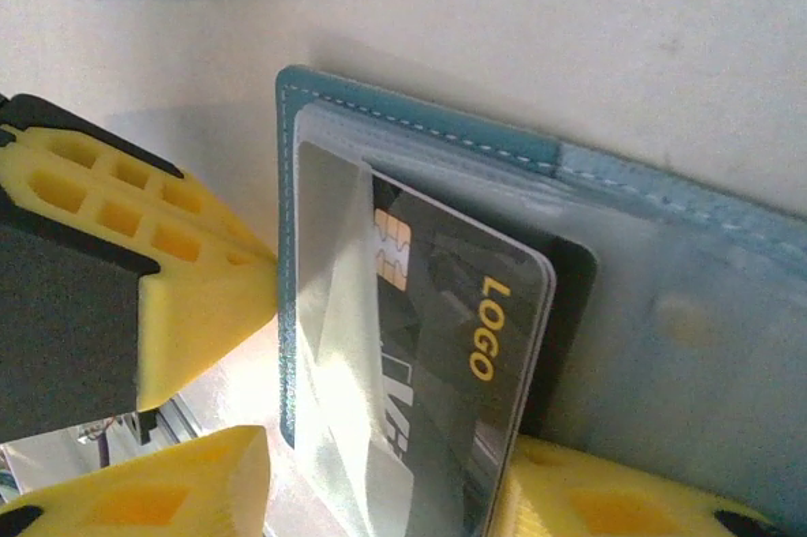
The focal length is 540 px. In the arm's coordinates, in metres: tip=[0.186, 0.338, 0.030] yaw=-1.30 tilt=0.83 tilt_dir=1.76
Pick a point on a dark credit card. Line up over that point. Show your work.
Dark credit card: pixel (458, 370)
Where the gripper would land: (405, 432)
Gap right in the picture ≈ 0.012 m
Gap up in the picture ≈ 0.020 m
Picture right, in the arm's axes = (cos(yaw), sin(yaw)) = (cos(-1.30), sin(-1.30)) = (0.267, -0.964)
Picture up, in the arm's axes = (-sin(yaw), cos(yaw)) = (0.964, 0.267)
Move = gap right · picture right + gap up · picture up = 0.012 · (0.267, -0.964) + 0.020 · (0.964, 0.267) = (0.022, -0.006) m
New position = tip + move = (0.186, 0.338) + (0.022, -0.006) = (0.208, 0.332) m
Distance to move = √(0.022² + (-0.006)²) = 0.023 m
Lined up already (within 0.02 m)? 0.023 ≥ 0.02, so no
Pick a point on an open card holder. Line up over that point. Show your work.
Open card holder: pixel (427, 117)
Where the gripper would land: (405, 432)
Gap right in the picture ≈ -0.005 m (measured in the arm's xy plane; from this camera angle, the point appears right of the landing spot)
Gap up in the picture ≈ 0.055 m
Picture right, in the arm's axes = (cos(yaw), sin(yaw)) = (cos(-1.30), sin(-1.30)) = (0.267, -0.964)
Picture up, in the arm's axes = (-sin(yaw), cos(yaw)) = (0.964, 0.267)
Move = gap right · picture right + gap up · picture up = -0.005 · (0.267, -0.964) + 0.055 · (0.964, 0.267) = (0.052, 0.020) m
New position = tip + move = (0.186, 0.338) + (0.052, 0.020) = (0.238, 0.358) m
Distance to move = √(0.052² + 0.020²) = 0.056 m
Lined up already (within 0.02 m)? 0.056 ≥ 0.02, so no
